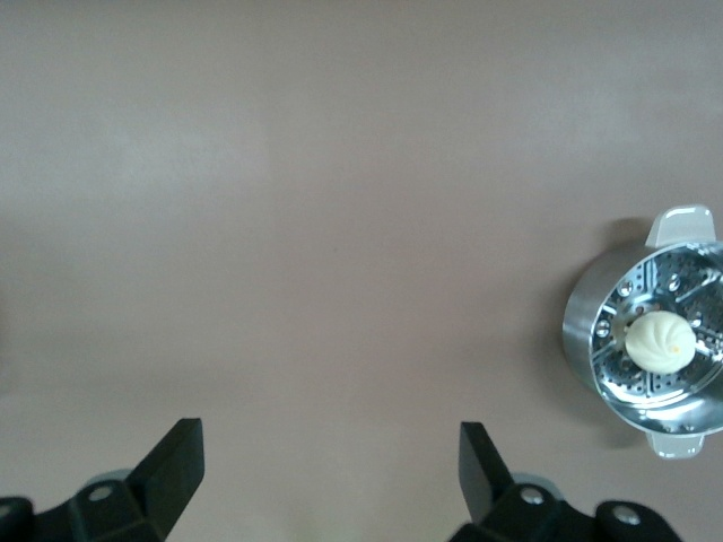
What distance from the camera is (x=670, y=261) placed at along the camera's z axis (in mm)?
551

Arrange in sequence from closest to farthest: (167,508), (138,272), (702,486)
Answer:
(167,508)
(138,272)
(702,486)

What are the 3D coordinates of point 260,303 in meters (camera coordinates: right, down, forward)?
(-0.139, 0.041, 0.583)

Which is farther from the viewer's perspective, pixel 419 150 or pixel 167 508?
pixel 419 150

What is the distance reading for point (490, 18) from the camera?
51.7 cm

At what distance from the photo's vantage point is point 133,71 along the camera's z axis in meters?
0.53

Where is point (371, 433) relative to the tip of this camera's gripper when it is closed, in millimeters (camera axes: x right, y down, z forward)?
(20, 166, 451)

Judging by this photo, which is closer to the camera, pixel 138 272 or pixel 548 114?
pixel 548 114

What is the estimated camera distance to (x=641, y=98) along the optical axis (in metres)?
0.53

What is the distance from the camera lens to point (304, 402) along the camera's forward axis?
0.61 meters

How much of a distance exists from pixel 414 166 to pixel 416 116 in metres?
0.06

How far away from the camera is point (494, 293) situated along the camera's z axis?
0.58 meters

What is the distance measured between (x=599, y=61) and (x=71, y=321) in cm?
75.9

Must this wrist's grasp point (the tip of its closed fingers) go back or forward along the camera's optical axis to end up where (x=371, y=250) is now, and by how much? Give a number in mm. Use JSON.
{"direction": "forward", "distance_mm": 404}

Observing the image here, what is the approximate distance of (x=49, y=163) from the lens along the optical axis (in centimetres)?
55.5

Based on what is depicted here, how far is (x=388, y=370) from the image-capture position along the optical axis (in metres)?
0.60

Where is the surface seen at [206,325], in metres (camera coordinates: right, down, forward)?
(-0.214, 0.072, 0.590)

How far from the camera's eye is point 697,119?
53.3cm

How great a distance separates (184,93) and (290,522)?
61.2 centimetres

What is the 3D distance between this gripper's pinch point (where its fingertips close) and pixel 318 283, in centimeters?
41.9

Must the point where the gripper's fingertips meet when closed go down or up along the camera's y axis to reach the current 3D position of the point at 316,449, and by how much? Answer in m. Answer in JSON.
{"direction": "down", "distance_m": 0.193}

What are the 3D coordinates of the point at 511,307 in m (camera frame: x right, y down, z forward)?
(0.195, 0.046, 0.579)

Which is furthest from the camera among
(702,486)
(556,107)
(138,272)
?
(702,486)

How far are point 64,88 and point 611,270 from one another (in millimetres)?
704

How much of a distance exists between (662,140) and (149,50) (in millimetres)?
642

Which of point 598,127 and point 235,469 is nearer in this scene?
point 598,127

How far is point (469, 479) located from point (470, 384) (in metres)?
0.49
